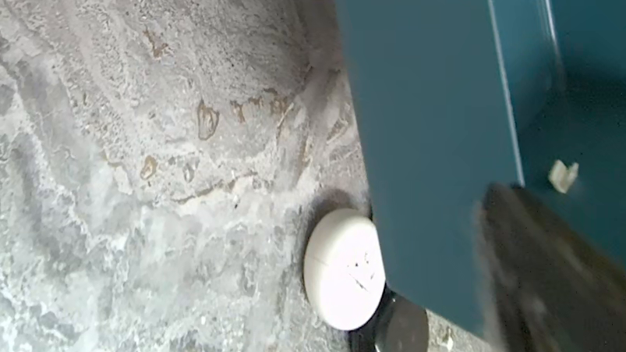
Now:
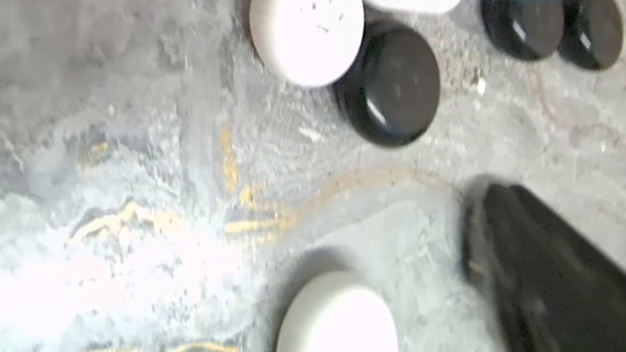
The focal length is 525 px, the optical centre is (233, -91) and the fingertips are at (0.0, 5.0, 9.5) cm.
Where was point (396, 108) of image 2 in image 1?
out of view
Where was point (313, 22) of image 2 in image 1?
[354, 277]
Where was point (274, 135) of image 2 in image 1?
out of view
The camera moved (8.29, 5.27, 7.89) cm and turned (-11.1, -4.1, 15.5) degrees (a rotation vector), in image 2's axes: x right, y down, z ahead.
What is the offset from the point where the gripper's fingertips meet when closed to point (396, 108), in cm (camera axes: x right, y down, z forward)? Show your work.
Match in image 1: out of view, so can't triangulate
Estimated depth ~ 20.6 cm
Right of the camera ~ 6.4 cm
Down from the camera ~ 7.3 cm
From the fingertips = (right, down, depth) - fingertips = (6.4, 7.3, 20.6) - (0.0, 5.0, 9.5) = (6.4, 2.3, 11.1) cm
If I closed now, would that point be between the fingertips? no
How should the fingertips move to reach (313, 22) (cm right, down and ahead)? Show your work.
Match in image 1: (354, 277)
Lens distortion: small
Corrected for the turn = (354, 277) rotated by (11.1, 4.1, -15.5) degrees = (454, 104)
Disparity in x = 454 - 313 = 141 px
Pixels from centre = 454 - 233 = 221 px
Depth = (focal length * move right - pixels from centre * move ahead) / disparity = (525 * 8.29 - 221 * 7.89) / 141 = (4352.25 - 1743.69) / 141 = 2608.56 / 141 = 18.5 cm
Right of the camera ~ 2.8 cm
Down from the camera ~ 3.7 cm
From the fingertips = (right, down, depth) - fingertips = (2.8, 3.7, 18.5) - (0.0, 5.0, 9.5) = (2.8, -1.3, 9.0) cm
If I closed now, would that point be between the fingertips? no
